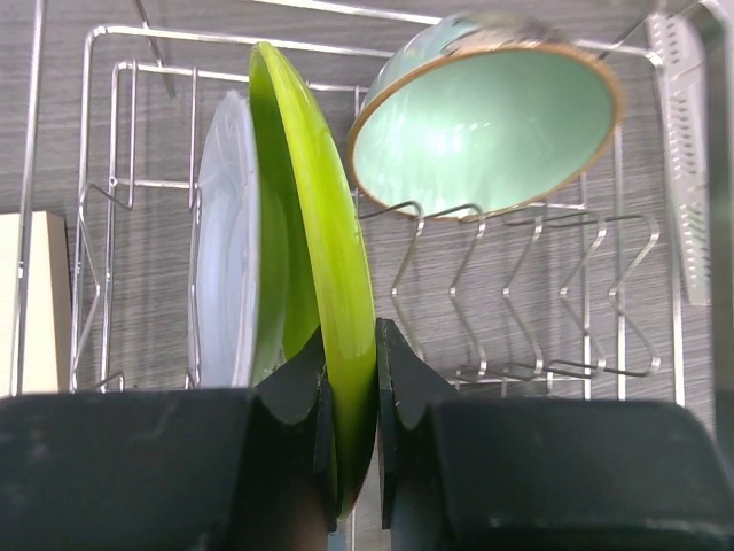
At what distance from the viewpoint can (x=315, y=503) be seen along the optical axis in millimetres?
71

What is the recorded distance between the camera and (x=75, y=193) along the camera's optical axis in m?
0.248

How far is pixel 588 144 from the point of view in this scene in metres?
0.210

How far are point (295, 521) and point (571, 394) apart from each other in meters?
0.290

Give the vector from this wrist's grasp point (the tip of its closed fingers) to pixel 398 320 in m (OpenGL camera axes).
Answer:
(0.022, -0.011, -0.133)

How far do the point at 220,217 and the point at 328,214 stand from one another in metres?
0.089

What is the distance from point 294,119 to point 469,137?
6.17 inches

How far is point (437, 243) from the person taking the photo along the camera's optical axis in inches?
11.45

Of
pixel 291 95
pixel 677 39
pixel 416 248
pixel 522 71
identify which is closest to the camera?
pixel 291 95

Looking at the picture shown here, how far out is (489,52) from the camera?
0.155 metres

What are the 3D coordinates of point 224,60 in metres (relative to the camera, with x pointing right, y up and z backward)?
(-0.087, 0.129, -0.268)

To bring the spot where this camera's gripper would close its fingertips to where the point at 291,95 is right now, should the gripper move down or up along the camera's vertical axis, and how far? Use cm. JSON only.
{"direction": "up", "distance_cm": 6.1}

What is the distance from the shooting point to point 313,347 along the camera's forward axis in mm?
110

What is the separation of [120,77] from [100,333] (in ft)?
0.480

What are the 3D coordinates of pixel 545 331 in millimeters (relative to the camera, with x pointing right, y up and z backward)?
(120, -38, -304)

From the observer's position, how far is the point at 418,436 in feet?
0.146

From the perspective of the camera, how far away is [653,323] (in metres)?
0.322

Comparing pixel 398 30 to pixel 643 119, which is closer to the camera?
pixel 398 30

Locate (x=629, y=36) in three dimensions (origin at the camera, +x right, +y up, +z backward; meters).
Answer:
(0.192, 0.176, -0.328)

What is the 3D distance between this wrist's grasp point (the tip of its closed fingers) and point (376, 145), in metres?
0.100

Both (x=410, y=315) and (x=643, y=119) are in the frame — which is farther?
(x=643, y=119)

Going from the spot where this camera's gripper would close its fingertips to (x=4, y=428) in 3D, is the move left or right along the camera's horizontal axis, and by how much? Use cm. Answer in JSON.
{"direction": "left", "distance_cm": 2.4}

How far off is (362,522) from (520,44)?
0.869 ft

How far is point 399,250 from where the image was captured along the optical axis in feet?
0.938

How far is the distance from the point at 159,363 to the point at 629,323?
310 millimetres

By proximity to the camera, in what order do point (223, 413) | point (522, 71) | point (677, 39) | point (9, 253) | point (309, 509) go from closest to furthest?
point (223, 413)
point (309, 509)
point (522, 71)
point (9, 253)
point (677, 39)

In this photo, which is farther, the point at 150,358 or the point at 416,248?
the point at 416,248
